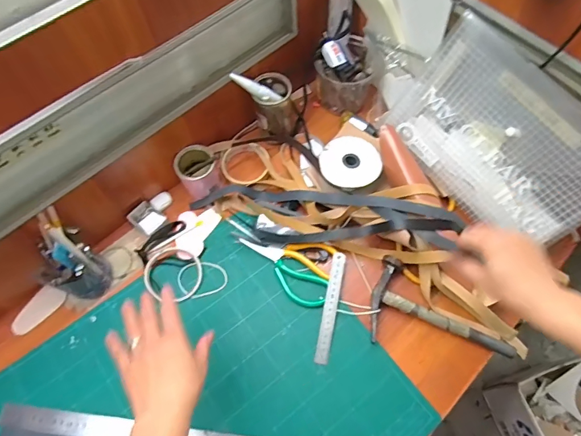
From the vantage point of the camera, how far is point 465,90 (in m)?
0.59

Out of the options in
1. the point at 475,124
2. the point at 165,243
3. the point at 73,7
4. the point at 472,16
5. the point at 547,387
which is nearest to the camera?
the point at 73,7

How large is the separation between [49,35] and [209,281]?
38.2cm

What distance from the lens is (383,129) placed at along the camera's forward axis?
25.97 inches

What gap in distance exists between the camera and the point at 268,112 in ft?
2.23

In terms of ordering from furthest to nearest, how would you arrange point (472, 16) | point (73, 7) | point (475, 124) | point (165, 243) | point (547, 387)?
point (547, 387)
point (165, 243)
point (475, 124)
point (472, 16)
point (73, 7)

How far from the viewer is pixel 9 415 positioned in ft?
1.91

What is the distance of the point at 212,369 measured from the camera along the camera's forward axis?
598 mm

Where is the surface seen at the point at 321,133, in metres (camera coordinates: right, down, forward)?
(0.061, -0.163, 0.779)

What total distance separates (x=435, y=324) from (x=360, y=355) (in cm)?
12.2

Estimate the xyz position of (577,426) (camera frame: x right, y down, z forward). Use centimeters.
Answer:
(81.0, 58.8, 108.9)

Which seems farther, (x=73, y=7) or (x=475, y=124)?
(x=475, y=124)

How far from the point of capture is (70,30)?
1.408 ft

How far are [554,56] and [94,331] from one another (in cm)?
75.0

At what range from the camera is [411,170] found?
639mm

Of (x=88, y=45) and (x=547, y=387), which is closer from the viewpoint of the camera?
(x=88, y=45)

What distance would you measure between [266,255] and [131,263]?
220 millimetres

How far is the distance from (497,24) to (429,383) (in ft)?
1.68

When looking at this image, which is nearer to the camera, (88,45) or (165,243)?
(88,45)

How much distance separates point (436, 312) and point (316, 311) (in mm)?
184

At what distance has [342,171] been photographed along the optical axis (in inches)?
25.93

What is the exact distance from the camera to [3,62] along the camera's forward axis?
41.6cm

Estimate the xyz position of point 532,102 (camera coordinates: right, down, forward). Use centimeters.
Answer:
(33.3, -15.8, 53.4)
